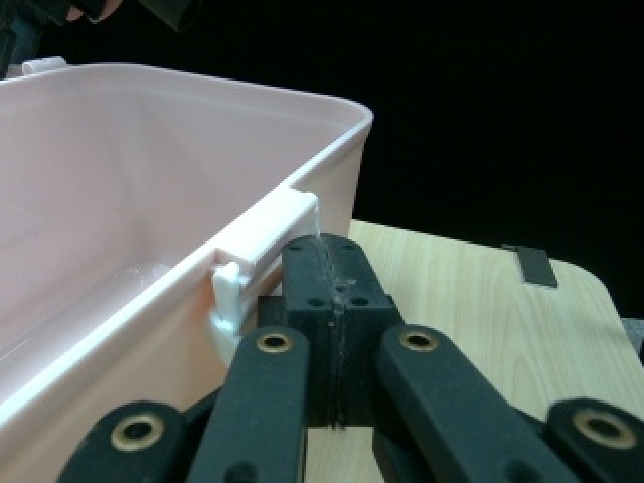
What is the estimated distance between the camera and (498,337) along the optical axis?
26.3 centimetres

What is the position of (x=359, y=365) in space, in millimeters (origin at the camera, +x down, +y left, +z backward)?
(22, -6, -78)

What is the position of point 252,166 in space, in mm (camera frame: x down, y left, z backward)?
(-41, 38, -235)

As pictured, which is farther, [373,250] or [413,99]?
[413,99]

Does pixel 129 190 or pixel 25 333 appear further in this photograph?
pixel 129 190

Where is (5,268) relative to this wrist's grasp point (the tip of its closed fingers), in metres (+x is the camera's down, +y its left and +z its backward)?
(0.006, 0.160, -0.094)

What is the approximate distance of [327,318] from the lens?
0.247 ft

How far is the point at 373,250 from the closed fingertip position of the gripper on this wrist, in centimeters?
21.9

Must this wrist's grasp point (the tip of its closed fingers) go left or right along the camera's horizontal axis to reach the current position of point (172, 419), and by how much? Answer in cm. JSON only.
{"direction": "left", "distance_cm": 1.9}

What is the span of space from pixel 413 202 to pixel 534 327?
0.580 meters

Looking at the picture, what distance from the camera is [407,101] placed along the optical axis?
2.468ft

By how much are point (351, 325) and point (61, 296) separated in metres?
0.226

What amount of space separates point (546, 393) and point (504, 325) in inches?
1.97

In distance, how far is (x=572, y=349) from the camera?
0.855 feet

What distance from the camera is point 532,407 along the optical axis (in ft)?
0.730

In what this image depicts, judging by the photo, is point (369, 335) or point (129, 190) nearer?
point (369, 335)

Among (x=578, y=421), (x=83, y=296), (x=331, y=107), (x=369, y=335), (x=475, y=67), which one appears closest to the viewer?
(x=578, y=421)

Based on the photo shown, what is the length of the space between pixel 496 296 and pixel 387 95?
1.783 feet

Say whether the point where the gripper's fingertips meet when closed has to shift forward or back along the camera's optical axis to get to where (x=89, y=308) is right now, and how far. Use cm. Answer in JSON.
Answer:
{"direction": "forward", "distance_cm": 12.9}

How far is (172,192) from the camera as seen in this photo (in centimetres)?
26.4

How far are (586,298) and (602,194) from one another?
0.542 metres

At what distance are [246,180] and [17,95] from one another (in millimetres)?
119

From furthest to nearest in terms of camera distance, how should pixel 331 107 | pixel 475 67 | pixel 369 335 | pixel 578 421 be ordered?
pixel 475 67, pixel 331 107, pixel 369 335, pixel 578 421

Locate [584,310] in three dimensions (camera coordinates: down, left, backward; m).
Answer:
(0.044, -0.166, -0.291)

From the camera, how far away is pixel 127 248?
0.277 meters

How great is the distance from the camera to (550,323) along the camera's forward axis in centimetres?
27.8

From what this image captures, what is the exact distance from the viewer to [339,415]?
0.080m
